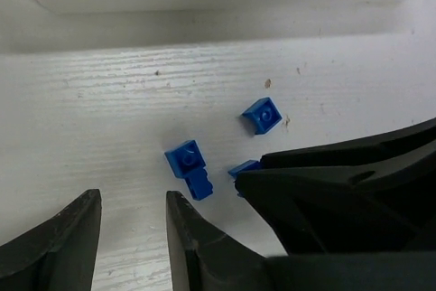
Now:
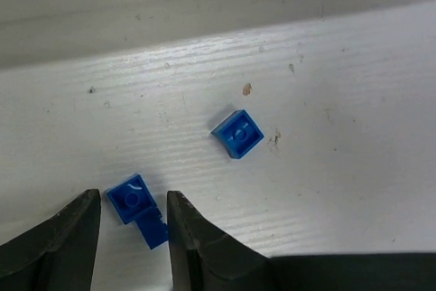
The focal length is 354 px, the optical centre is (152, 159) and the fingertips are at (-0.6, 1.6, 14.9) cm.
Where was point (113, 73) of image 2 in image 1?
[173, 61]
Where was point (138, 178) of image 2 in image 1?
[192, 143]
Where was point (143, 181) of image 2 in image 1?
[196, 145]
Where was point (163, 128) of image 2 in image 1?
[207, 108]
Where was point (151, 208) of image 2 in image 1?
[200, 167]
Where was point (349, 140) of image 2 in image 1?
[337, 128]
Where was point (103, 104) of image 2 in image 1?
[164, 84]
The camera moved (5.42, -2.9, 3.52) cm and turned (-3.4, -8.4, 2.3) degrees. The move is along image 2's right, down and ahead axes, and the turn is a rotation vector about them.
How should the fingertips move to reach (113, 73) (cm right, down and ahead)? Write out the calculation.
Match in image 1: (173, 61)
Lens distortion: small
With the camera's turn undone = (173, 61) rotated by (3.4, 8.4, -2.3) degrees = (222, 34)
Parallax in x = 222 - 113 = 109 px
Pixels from centre = 222 - 152 = 70 px
Depth = (focal length * move right - pixels from centre * move ahead) / parallax = (354 * 5.42 - 70 * 3.52) / 109 = (1918.68 - 246.4) / 109 = 1672.28 / 109 = 15.3 cm
Right of the camera = (x - centre x) * depth / focal length = (113 - 152) * 15.3 / 354 = -1.7 cm
Down from the camera = (y - centre y) * depth / focal length = (73 - 159) * 15.3 / 354 = -3.7 cm
From the fingertips = (right, down, depth) - fingertips = (-1.7, -3.7, 15.3) - (-0.6, 1.6, 14.9) = (-1.1, -5.3, 0.4) cm
Between the fingers? no
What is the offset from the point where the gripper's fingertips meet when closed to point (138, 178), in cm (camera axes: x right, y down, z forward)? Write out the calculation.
Match in image 1: (192, 143)
Lens distortion: small
With the camera's turn undone = (192, 143) rotated by (3.4, 8.4, -2.3) degrees = (245, 118)
Parallax in x = 245 - 138 = 107 px
Pixels from centre = 245 - 152 = 93 px
Depth = (focal length * move right - pixels from centre * move ahead) / parallax = (354 * 5.42 - 93 * 3.52) / 107 = (1918.68 - 327.36) / 107 = 1591.32 / 107 = 14.9 cm
Right of the camera = (x - centre x) * depth / focal length = (138 - 152) * 14.9 / 354 = -0.6 cm
Down from the camera = (y - centre y) * depth / focal length = (178 - 159) * 14.9 / 354 = 0.8 cm
From the fingertips = (right, down, depth) - fingertips = (-0.6, 0.8, 14.9) - (-0.6, 1.6, 14.9) = (0.0, -0.8, 0.0) cm
Between the fingers? maybe
